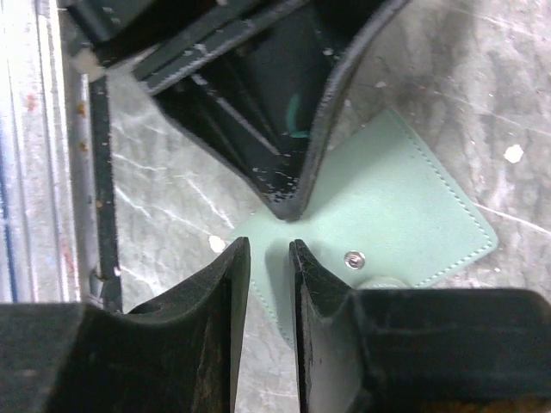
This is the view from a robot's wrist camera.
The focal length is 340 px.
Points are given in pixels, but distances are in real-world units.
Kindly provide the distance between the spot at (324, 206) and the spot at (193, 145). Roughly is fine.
Roughly 89 millimeters
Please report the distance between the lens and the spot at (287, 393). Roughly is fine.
Roughly 204 millimeters
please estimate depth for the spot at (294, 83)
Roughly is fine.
Roughly 105 millimeters
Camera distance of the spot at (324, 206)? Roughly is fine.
Roughly 158 millimeters
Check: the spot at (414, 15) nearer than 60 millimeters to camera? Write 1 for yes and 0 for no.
0
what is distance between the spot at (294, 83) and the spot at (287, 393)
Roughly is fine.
Roughly 182 millimeters
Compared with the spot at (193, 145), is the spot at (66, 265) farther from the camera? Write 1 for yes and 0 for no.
1
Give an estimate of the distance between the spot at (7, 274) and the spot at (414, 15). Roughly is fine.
Roughly 321 millimeters
